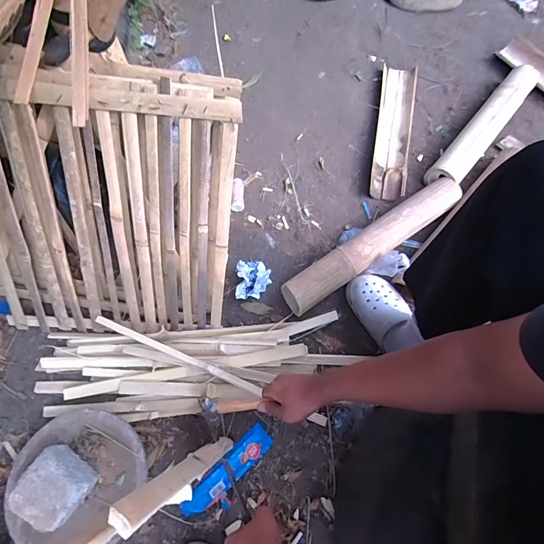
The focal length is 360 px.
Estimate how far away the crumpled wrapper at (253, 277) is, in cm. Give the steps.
Edge pixels: (256, 261), (256, 299)
Actual size ≈ 9.2 cm
Size in the image = 299 - 261 = 38 px
Distance from the camera = focal length × actual size / size in the image = 360 × 9.2 / 38 = 87.2 cm
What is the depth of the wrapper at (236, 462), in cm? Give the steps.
Edge pixels: (266, 432), (185, 516)
Actual size ≈ 23.9 cm
Size in the image = √((266 - 185)² + (516 - 432)²) = 117 px
Distance from the camera = focal length × actual size / size in the image = 360 × 23.9 / 117 = 73.5 cm
